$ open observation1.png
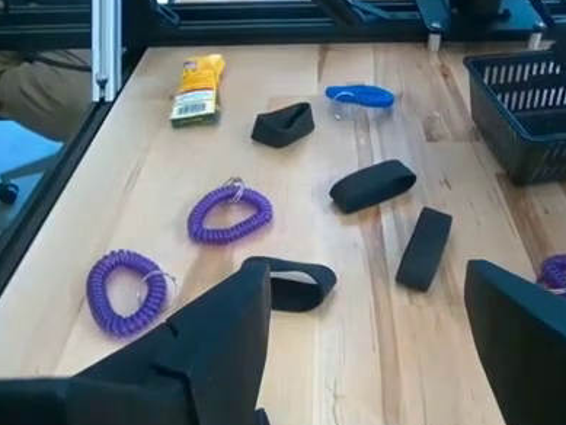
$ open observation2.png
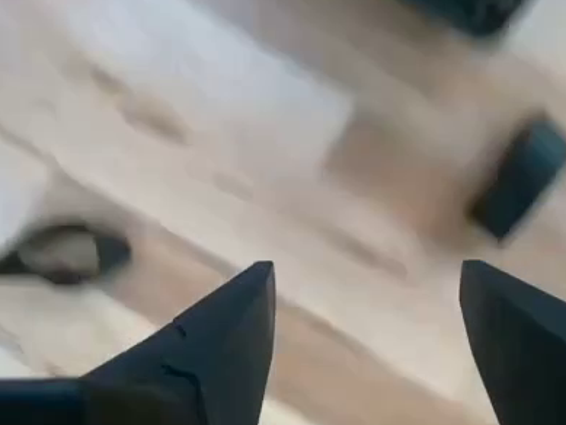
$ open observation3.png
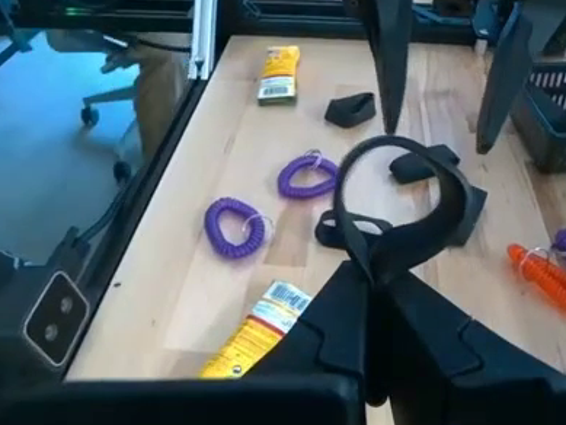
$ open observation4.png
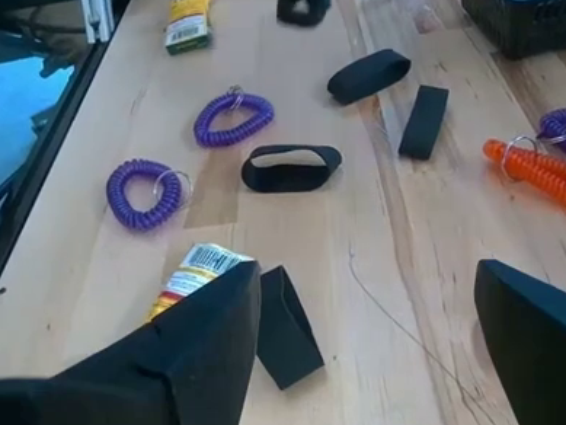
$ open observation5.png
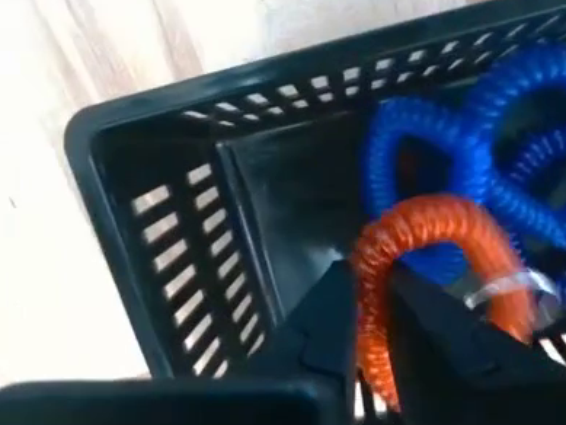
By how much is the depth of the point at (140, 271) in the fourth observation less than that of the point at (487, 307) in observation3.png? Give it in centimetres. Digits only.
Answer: 4.4
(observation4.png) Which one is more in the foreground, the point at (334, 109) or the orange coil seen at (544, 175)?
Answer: orange coil seen at (544, 175)
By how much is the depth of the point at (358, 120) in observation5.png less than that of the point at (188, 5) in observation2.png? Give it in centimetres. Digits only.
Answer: 6.1
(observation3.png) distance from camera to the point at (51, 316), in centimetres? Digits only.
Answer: 27.8
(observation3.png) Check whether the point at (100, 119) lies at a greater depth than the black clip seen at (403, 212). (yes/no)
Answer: Yes.
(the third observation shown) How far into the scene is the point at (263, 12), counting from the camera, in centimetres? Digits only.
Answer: 60.2
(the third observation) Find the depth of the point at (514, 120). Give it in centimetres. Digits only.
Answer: 43.0
